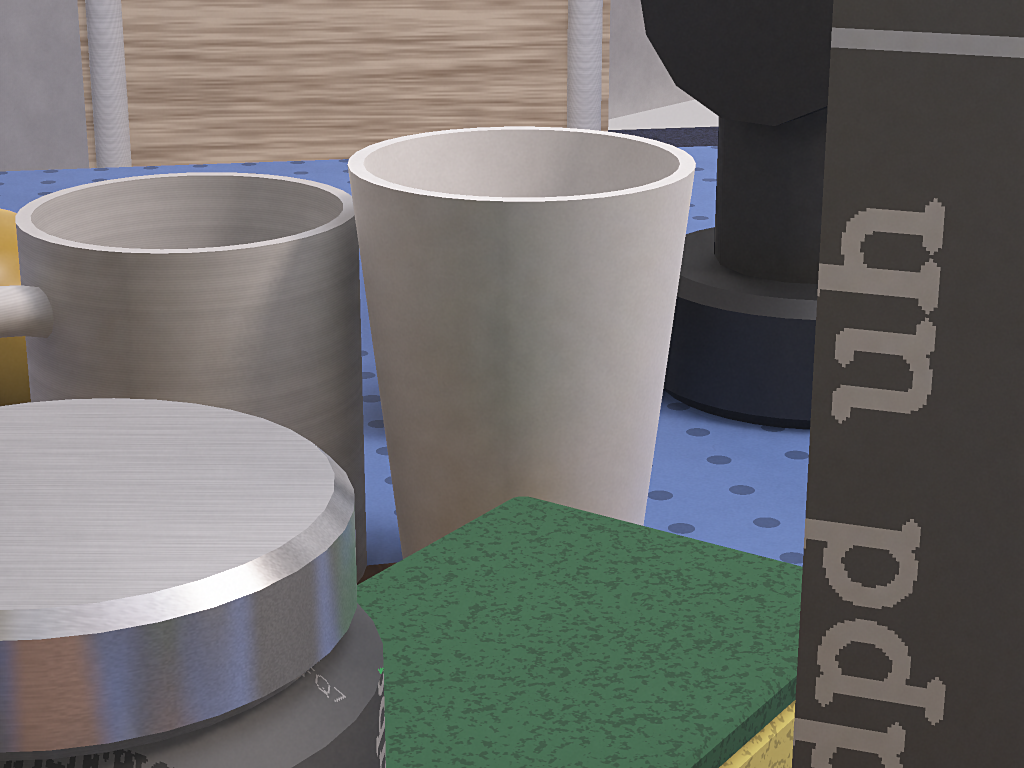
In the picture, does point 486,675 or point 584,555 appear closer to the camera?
point 486,675

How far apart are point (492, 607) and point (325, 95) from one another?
1.277 metres

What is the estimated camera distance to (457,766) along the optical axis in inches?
10.17

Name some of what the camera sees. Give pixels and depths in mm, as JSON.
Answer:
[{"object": "cup", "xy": [519, 315], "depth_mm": 350}]

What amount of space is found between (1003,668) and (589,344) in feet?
0.553

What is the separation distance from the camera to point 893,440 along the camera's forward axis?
19.1 cm

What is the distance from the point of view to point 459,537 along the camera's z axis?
1.087 ft

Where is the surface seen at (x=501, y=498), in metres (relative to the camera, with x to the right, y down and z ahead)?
(-0.002, 0.022, 0.366)

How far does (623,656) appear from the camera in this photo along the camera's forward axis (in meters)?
0.289

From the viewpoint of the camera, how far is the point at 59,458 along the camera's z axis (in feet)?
0.671

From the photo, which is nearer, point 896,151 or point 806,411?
point 896,151

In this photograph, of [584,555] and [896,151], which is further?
[584,555]

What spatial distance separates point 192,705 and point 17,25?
11.814ft

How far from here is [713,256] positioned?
1.736 ft

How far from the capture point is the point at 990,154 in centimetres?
17.9

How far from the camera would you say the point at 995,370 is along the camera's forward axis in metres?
0.185

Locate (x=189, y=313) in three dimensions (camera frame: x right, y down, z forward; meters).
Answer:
(-0.060, -0.013, 0.361)

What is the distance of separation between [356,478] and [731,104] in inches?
6.04
